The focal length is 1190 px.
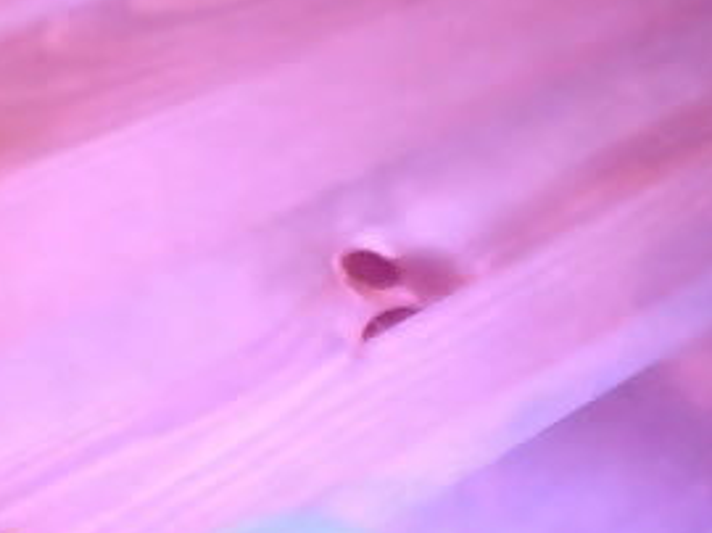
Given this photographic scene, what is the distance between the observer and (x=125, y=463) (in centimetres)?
29.7

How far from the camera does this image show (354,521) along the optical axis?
30.2 cm

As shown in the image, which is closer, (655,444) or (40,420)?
(40,420)

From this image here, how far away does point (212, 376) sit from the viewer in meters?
0.315

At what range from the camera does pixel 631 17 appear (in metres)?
0.413

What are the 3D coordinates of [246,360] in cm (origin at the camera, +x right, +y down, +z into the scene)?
(-2.9, 2.5, 32.0)

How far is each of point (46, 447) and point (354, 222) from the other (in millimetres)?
112

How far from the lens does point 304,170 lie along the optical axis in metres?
0.356

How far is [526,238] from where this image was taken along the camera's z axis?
359 millimetres

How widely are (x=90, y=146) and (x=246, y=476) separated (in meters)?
0.110

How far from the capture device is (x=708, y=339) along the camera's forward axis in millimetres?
353

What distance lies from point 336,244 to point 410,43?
0.081m

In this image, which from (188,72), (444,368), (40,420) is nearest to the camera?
(40,420)

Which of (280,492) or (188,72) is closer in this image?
(280,492)

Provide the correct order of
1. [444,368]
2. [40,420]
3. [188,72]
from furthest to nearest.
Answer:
[188,72]
[444,368]
[40,420]

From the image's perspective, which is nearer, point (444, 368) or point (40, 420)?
point (40, 420)

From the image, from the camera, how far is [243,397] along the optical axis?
1.030 feet

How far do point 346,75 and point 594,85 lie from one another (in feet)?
0.264

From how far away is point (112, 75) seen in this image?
1.181 feet

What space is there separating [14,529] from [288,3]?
0.192m

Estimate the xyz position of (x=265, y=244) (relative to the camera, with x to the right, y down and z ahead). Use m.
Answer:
(-0.026, -0.006, 0.340)

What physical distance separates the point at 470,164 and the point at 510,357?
0.214 feet

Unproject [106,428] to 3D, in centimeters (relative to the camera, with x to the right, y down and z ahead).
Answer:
(-6.4, 4.2, 30.1)
